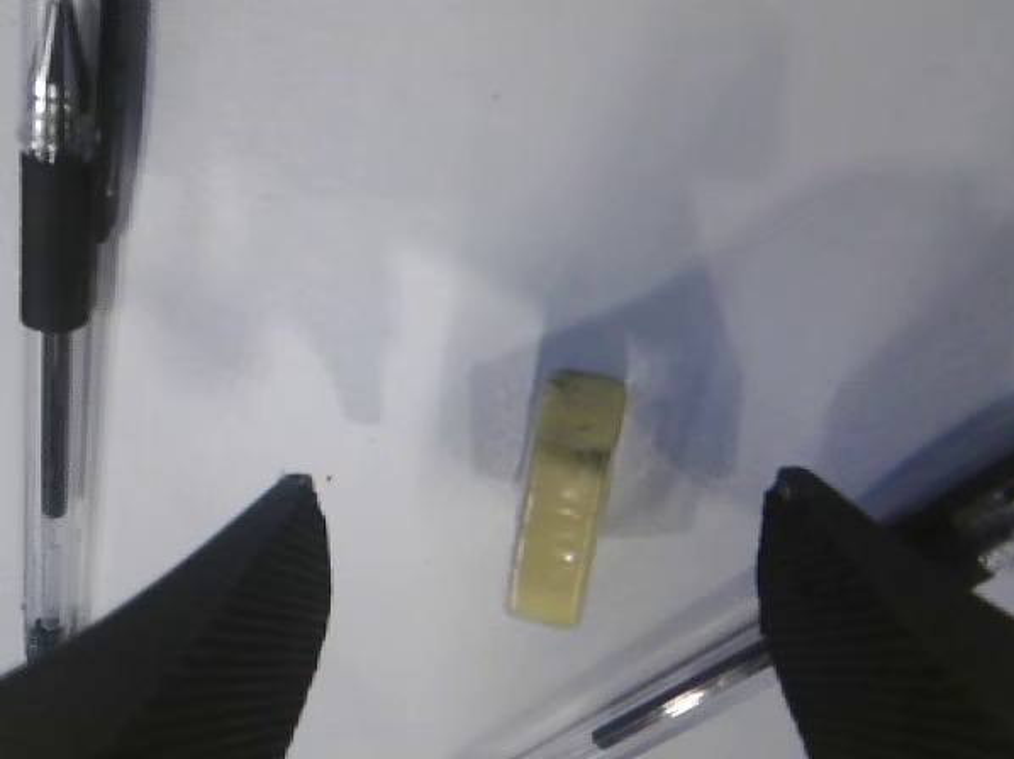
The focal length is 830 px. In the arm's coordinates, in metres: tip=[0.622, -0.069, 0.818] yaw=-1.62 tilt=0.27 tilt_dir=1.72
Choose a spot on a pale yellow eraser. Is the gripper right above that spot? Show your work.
Pale yellow eraser: at (568, 495)
Spot straight below the gripper: (538, 495)
Gap right in the image ≈ 0.005 m
Gap up in the image ≈ 0.003 m
Image right, in the arm's axes = (cos(yaw), sin(yaw)) = (cos(-1.62), sin(-1.62)) = (-0.049, -0.999)
Image up, in the arm's axes = (-sin(yaw), cos(yaw)) = (0.999, -0.049)
Move = gap right * image right + gap up * image up = 0.005 * (-0.049, -0.999) + 0.003 * (0.999, -0.049) = (0.003, -0.005) m
Goal = tip + move = (0.622, -0.069) + (0.003, -0.005) = (0.625, -0.074) m
Length of the move = sqrt(0.003^2 + (-0.005)^2) = 0.006 m
Lined up (within 0.02 m)? 0.006 < 0.02, so yes
